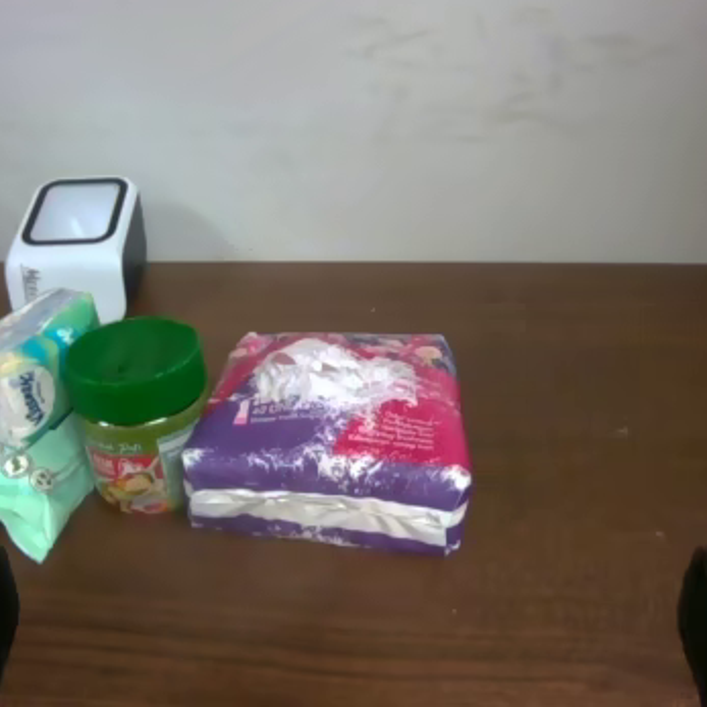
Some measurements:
From fingertips to the green lid, what's the distance?
~0.237m

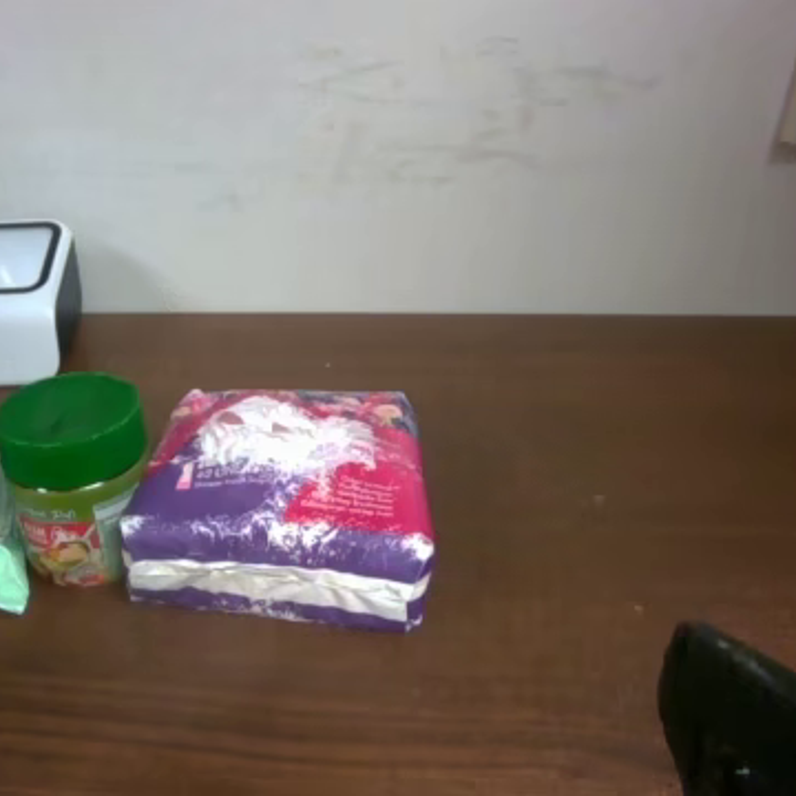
From fingertips to the green lid, what's the distance?
~0.235m

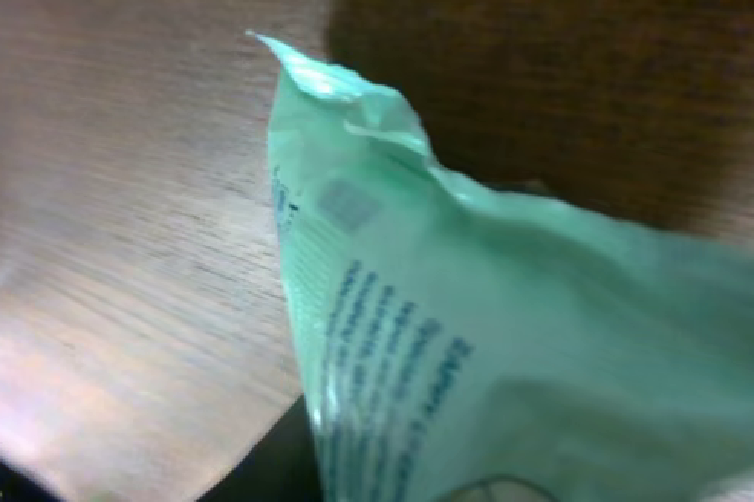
From fingertips to the green packet, what's the distance?
~0.041m

